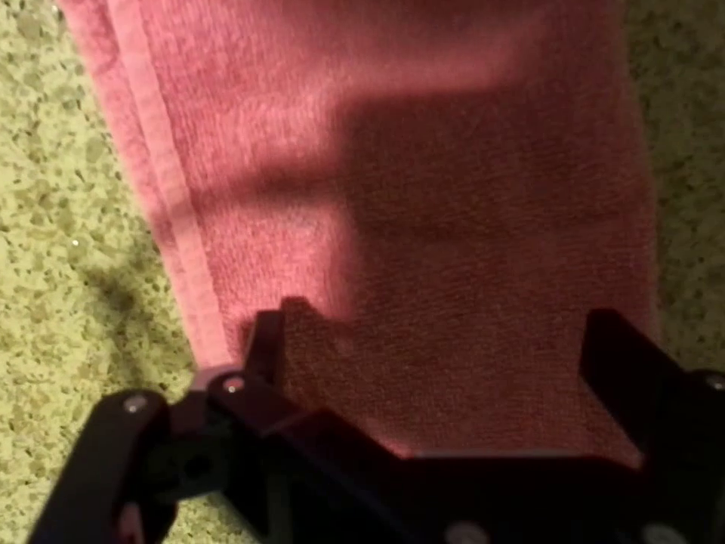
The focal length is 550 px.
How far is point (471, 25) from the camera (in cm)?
15.6
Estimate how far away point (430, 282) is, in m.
0.17
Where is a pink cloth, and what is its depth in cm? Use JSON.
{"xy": [381, 148], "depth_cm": 16.7}
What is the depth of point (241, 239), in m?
0.18
